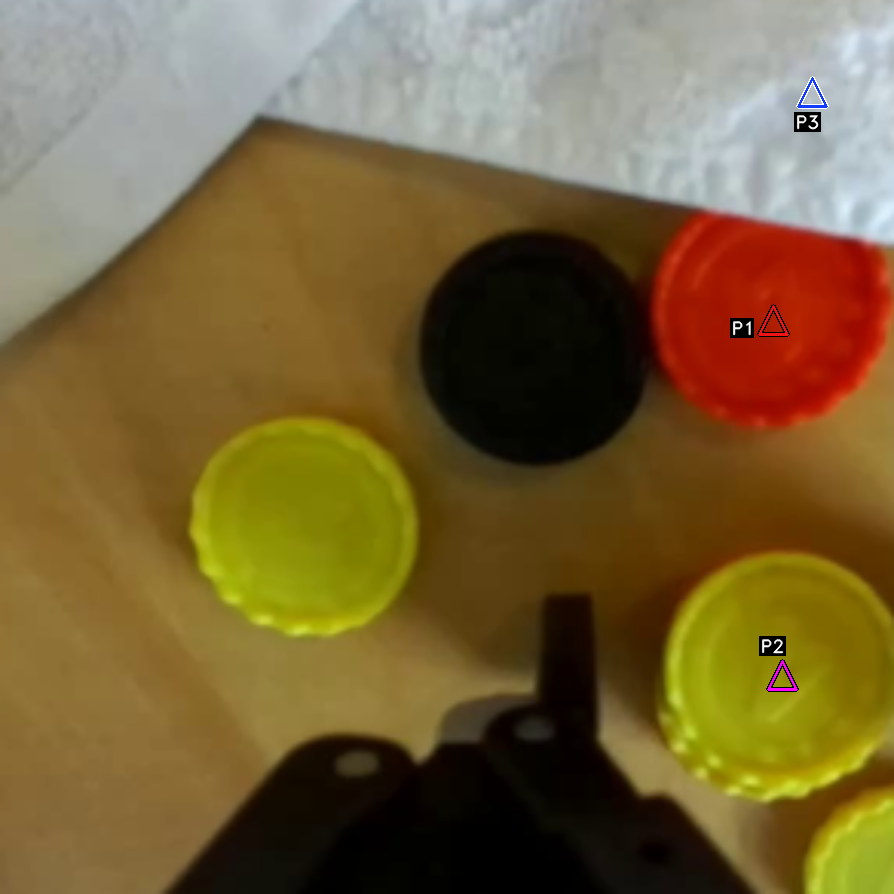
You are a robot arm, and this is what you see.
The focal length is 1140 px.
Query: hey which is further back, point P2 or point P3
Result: Point P2.
